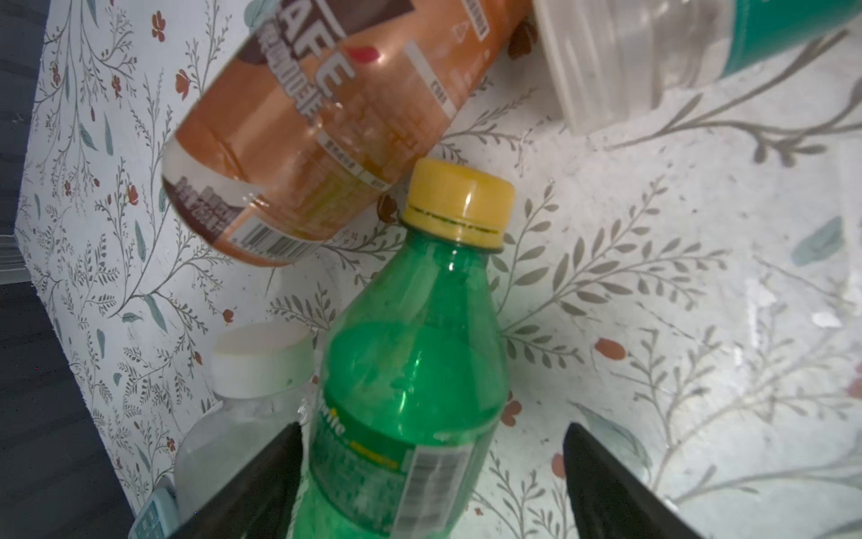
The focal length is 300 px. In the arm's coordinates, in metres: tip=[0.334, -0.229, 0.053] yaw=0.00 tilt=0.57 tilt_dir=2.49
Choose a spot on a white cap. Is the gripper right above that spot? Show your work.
White cap: pixel (261, 362)
Going straight down, the gripper lands at: (429, 445)
Error right in the picture: about -0.071 m
Error up in the picture: about 0.014 m
Picture right, in the arm's axes = (cos(yaw), sin(yaw)) = (cos(0.00), sin(0.00)) = (1.000, 0.000)
Picture up, in the arm's axes = (-sin(yaw), cos(yaw)) = (0.000, 1.000)
Move = error right * picture right + error up * picture up = -0.071 * (1.000, 0.000) + 0.014 * (0.000, 1.000) = (-0.071, 0.014) m
New position = tip + move = (0.334, -0.229) + (-0.071, 0.014) = (0.263, -0.215) m
Distance to move = sqrt((-0.071)^2 + 0.014^2) = 0.072 m
Lined up (within 0.02 m)? 0.072 >= 0.02, so no
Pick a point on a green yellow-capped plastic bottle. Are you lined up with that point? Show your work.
Green yellow-capped plastic bottle: pixel (414, 375)
Going straight down, the gripper lands at: (429, 445)
Error right in the picture: about 0.001 m
Error up in the picture: about 0.027 m
Picture right, in the arm's axes = (cos(yaw), sin(yaw)) = (cos(0.00), sin(0.00)) = (1.000, 0.000)
Picture up, in the arm's axes = (-sin(yaw), cos(yaw)) = (0.000, 1.000)
Move = error right * picture right + error up * picture up = 0.001 * (1.000, 0.000) + 0.027 * (0.000, 1.000) = (0.001, 0.027) m
New position = tip + move = (0.334, -0.229) + (0.001, 0.027) = (0.335, -0.202) m
Distance to move = sqrt(0.001^2 + 0.027^2) = 0.027 m
Lined up (within 0.02 m)? 0.027 >= 0.02, so no
